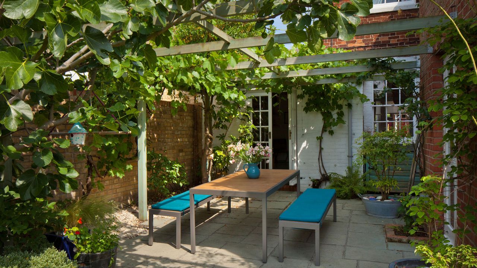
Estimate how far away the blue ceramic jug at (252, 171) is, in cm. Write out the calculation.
Edge pixels: (243, 169), (259, 169)
Actual size ≈ 22.6 cm
Size in pixels = 259 - 243 = 16 px
Focal length ≈ 360 px
Distance from the camera = focal length · actual size / size in pixels = 360 · 22.6 / 16 = 508.5 cm
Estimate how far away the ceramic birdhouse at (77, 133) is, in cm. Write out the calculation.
Edge pixels: (77, 122), (77, 145)
Actual size ≈ 18.9 cm
Size in pixels = 145 - 122 = 23 px
Distance from the camera = focal length · actual size / size in pixels = 360 · 18.9 / 23 = 295.8 cm
